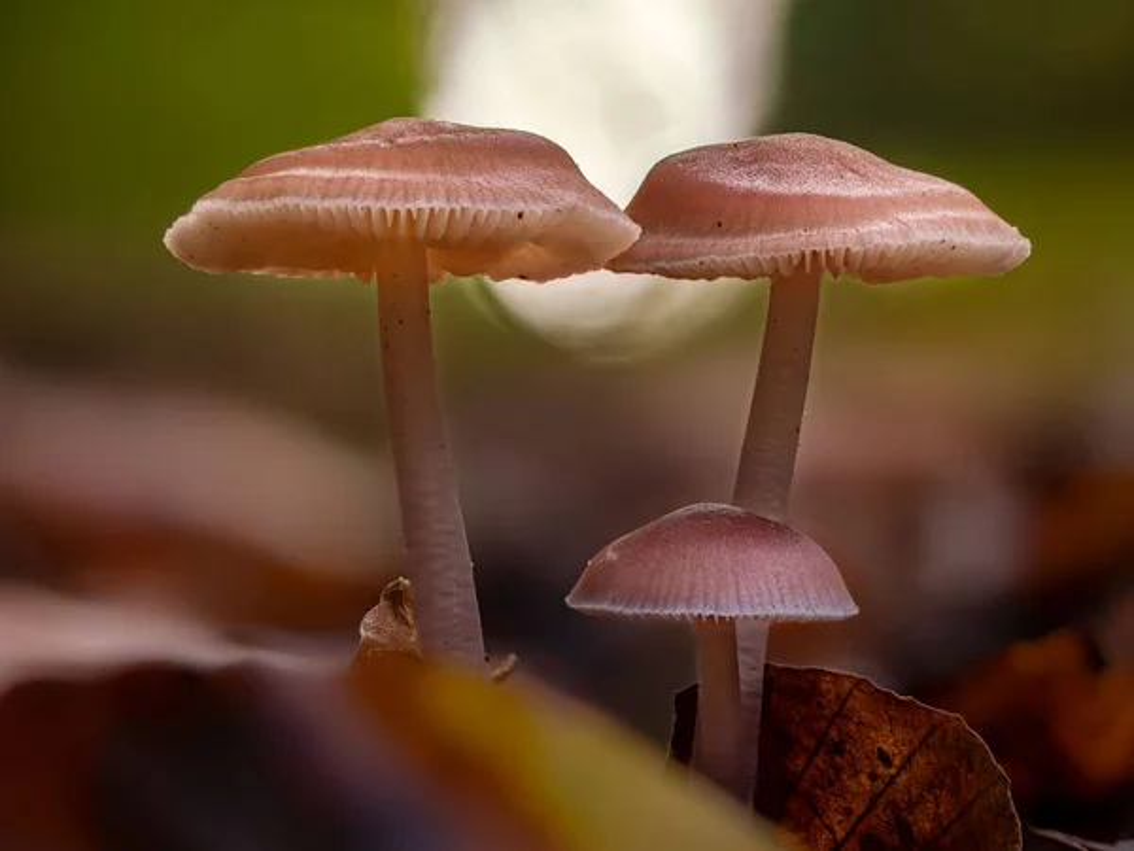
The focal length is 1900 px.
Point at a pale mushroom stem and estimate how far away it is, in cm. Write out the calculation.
Position in the image: (772, 460)
Opposite edges: (745, 797), (798, 275)
Apparent size = √((798 - 745)² + (797 - 275)²) = 525 px
Real size ≈ 5.3 cm
Distance = focal length × real size / apparent size = 1900 × 5.3 / 525 = 19.2 cm
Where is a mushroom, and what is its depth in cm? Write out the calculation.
Position in the image: (796, 246)
Opposite edges: (751, 763), (836, 144)
Apparent size = √((836 - 751)² + (763 - 144)²) = 625 px
Real size ≈ 5.8 cm
Distance = focal length × real size / apparent size = 1900 × 5.8 / 625 = 17.6 cm
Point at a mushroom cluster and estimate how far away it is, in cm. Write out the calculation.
Position in the image: (567, 233)
Opposite edges: (242, 173), (794, 437)
Apparent size = √((794 - 242)² + (437 - 173)²) = 612 px
Real size ≈ 5.6 cm
Distance = focal length × real size / apparent size = 1900 × 5.6 / 612 = 17.4 cm
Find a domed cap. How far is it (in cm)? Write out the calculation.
Position in the image: (403, 207)
Opposite edges: (169, 229), (611, 203)
Apparent size = √((611 - 169)² + (229 - 203)²) = 443 px
Real size ≈ 3.8 cm
Distance = focal length × real size / apparent size = 1900 × 3.8 / 443 = 16.3 cm
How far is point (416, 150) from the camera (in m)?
0.16
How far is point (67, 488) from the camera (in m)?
0.22
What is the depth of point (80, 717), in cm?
11.5
